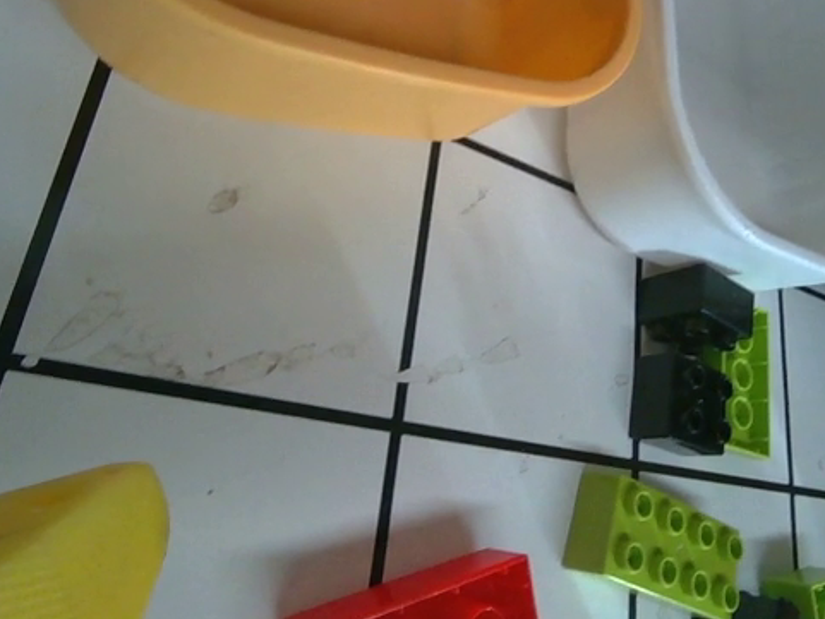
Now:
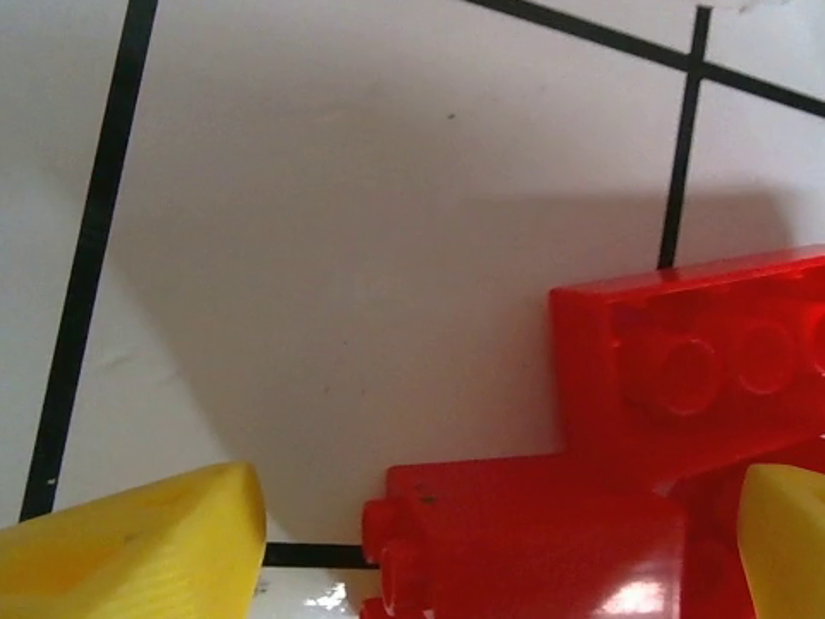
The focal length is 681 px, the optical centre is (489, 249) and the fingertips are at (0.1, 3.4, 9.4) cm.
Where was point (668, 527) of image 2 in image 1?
out of view
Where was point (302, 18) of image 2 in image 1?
[97, 436]
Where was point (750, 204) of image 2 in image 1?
[440, 523]
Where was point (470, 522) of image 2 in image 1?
out of view
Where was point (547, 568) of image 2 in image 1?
out of view
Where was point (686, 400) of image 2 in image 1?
out of view
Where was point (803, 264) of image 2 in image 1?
[461, 581]
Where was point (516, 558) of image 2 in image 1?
out of view
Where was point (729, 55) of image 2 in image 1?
[422, 414]
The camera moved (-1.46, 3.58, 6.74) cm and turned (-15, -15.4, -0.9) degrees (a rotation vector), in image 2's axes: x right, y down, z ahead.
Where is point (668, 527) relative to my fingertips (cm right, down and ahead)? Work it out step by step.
Match in image 1: out of view, so can't triangulate
Depth ~ 9.4 cm
Right of the camera = (x - centre x) * depth / focal length = (668 - 489) * 9.4 / 681 = 2.5 cm
Down from the camera = (y - centre y) * depth / focal length = (527 - 249) * 9.4 / 681 = 3.8 cm
From the fingertips = (right, down, depth) - fingertips = (2.5, 3.8, 9.4) - (0.1, 3.4, 9.4) = (2.4, 0.4, 0.0) cm
Would the fingertips close on that exact spot? maybe
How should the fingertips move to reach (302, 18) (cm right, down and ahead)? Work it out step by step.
Match in image 1: (97, 436)
Lens distortion: small
With the camera's turn undone = (97, 436) rotated by (15, 15.4, 0.9) degrees = (320, 239)
Shift in y = 239 - 18 = 221 px
Pixels from centre = 239 - 249 = -10 px
Depth = (focal length * move down - pixels from centre * move ahead) / shift = (681 * 3.58 - (-10) * 6.74) / 221 = (2437.98 - (-67.4)) / 221 = 2505.38 / 221 = 11.3 cm
Right of the camera = (x - centre x) * depth / focal length = (302 - 489) * 11.3 / 681 = -3.1 cm
Down from the camera = (y - centre y) * depth / focal length = (18 - 249) * 11.3 / 681 = -3.8 cm
From the fingertips = (right, down, depth) - fingertips = (-3.1, -3.8, 11.3) - (0.1, 3.4, 9.4) = (-3.2, -7.2, 1.9) cm
Would the fingertips close on that exact spot? no
